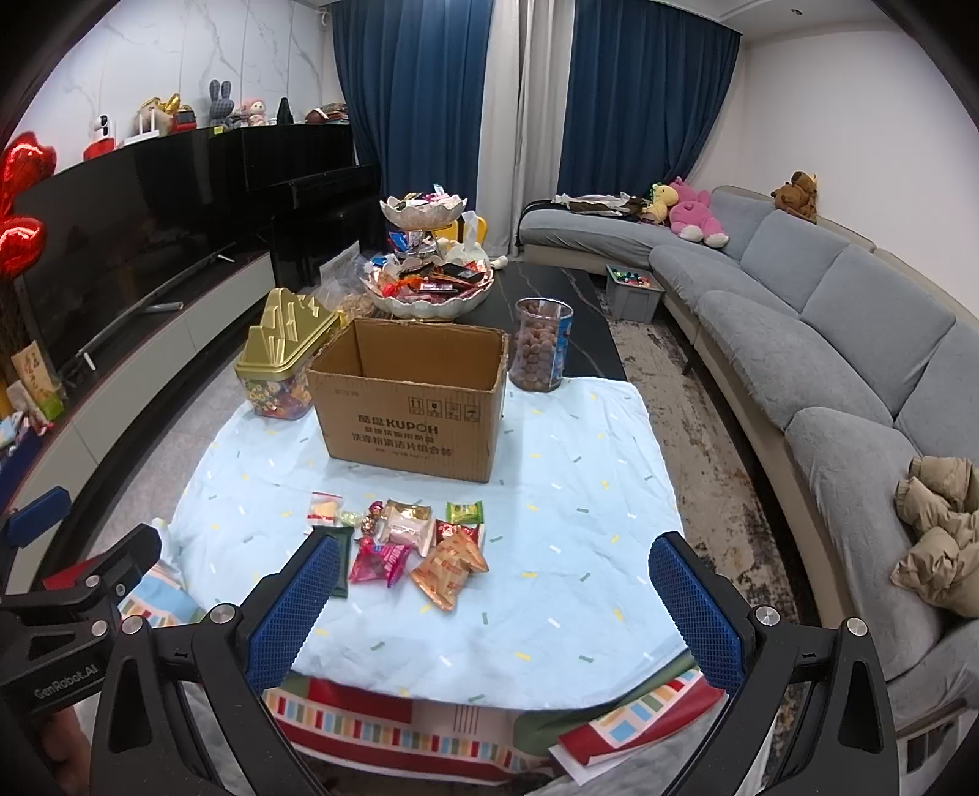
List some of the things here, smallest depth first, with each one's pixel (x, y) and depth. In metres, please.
- orange snack packet: [443, 573], 0.360 m
- pink candy wrapper: [388, 562], 0.366 m
- brown cardboard box: [418, 397], 0.409 m
- green candy packet: [342, 535], 0.412 m
- green candy packet: [472, 514], 0.443 m
- gold lidded candy container: [275, 359], 0.511 m
- clear plastic jar: [290, 398], 0.551 m
- clear plastic jar: [540, 341], 0.605 m
- gray storage bin: [625, 300], 1.785 m
- pink plush toy: [691, 219], 1.928 m

